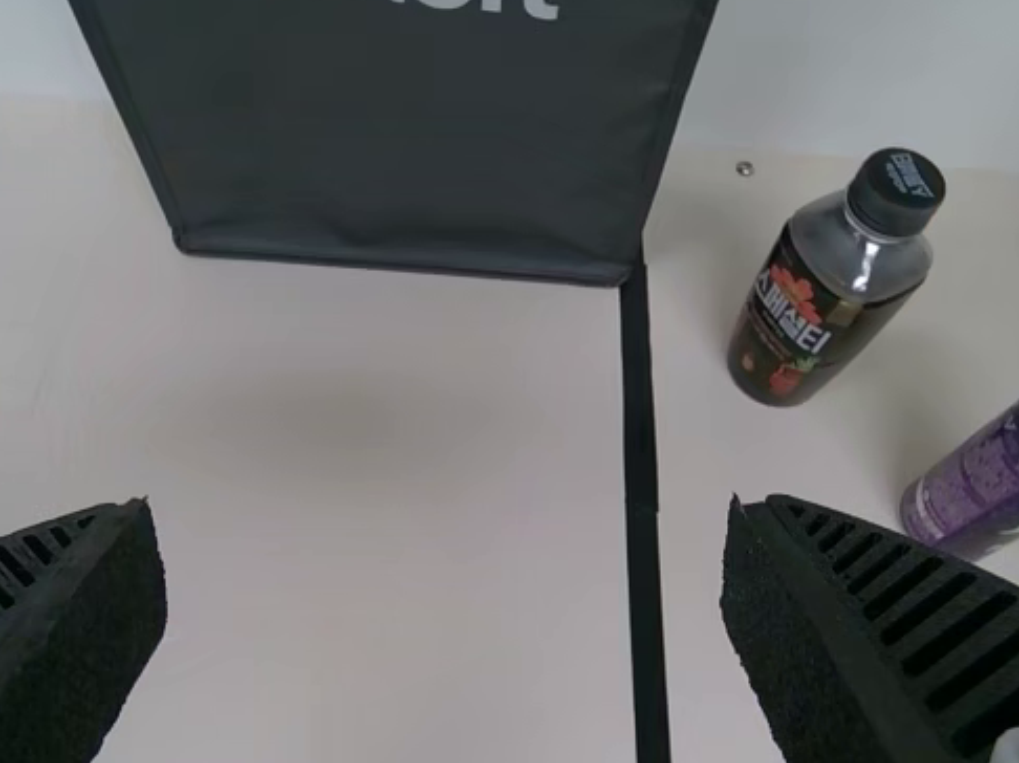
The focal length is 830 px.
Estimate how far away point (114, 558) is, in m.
0.100
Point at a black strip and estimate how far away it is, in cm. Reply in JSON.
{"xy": [638, 390], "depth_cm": 51.0}
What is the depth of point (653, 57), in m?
0.391
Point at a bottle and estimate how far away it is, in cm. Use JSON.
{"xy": [852, 254], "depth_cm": 40.1}
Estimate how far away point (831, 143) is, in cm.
60.5
